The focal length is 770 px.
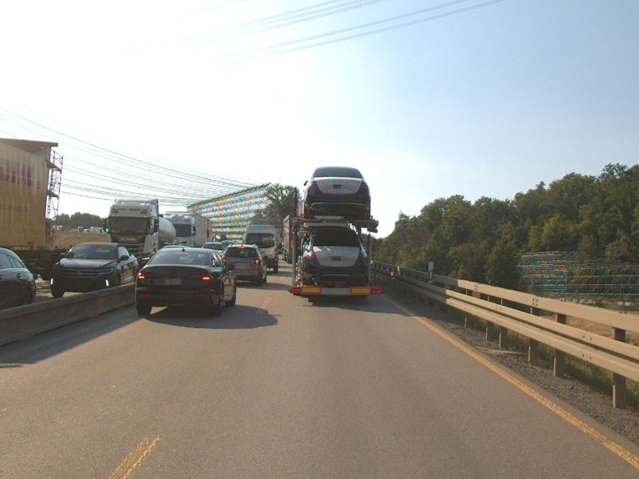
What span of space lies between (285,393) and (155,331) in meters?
6.17

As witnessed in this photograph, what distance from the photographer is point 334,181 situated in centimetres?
2072

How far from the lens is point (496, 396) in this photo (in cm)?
809

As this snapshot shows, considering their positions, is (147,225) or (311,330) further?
(147,225)

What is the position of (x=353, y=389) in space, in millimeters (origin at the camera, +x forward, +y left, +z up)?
(8377, -378, -1563)

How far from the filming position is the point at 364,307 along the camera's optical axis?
19991mm

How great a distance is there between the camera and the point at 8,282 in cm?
1399

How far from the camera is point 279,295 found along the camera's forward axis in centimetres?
2457

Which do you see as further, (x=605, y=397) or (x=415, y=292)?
(x=415, y=292)

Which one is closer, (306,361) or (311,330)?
(306,361)

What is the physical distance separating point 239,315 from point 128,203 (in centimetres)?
2796

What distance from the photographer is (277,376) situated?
9.15m

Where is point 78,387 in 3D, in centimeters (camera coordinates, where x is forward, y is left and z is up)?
(830, 258, -151)

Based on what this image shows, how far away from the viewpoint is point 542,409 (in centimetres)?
737

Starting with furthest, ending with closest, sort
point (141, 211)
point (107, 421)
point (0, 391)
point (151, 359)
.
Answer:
point (141, 211)
point (151, 359)
point (0, 391)
point (107, 421)

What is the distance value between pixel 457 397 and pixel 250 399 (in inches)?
84.2

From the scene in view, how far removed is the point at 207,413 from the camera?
280 inches

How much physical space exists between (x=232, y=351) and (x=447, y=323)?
20.9 ft

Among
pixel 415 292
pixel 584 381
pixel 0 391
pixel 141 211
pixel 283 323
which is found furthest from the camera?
pixel 141 211

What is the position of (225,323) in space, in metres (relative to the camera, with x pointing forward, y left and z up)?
(15.41, 1.88, -1.61)

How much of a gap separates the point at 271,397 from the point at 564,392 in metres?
3.30

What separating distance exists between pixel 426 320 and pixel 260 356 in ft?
21.4

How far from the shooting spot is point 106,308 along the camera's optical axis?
1741 cm
